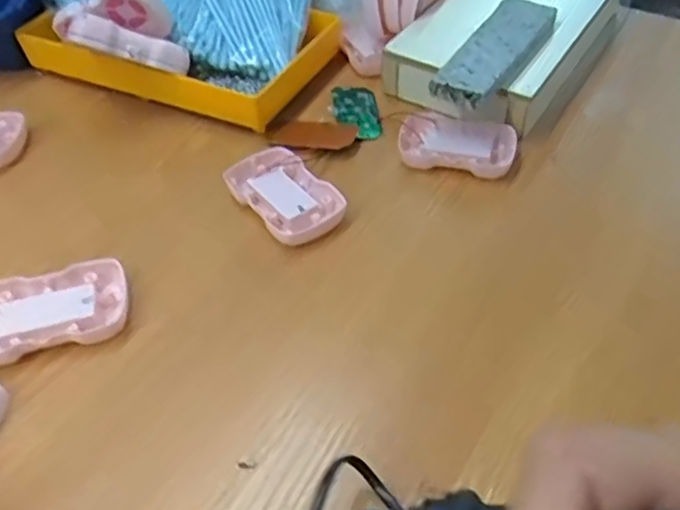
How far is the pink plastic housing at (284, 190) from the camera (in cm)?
45.0
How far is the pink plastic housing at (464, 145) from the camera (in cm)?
49.4
